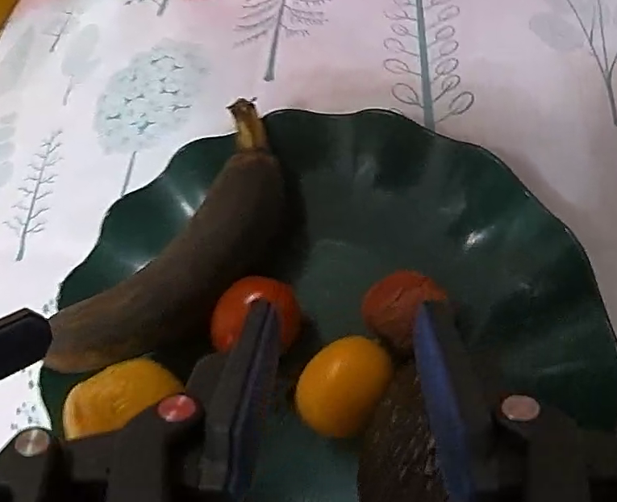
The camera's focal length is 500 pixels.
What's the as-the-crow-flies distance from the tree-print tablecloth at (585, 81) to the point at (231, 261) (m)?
About 0.179 meters
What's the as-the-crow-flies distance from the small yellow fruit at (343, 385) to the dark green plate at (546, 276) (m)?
About 0.078 meters
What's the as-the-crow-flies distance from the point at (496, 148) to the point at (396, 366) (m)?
About 0.105 meters
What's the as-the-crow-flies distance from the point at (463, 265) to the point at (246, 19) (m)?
About 0.200 meters
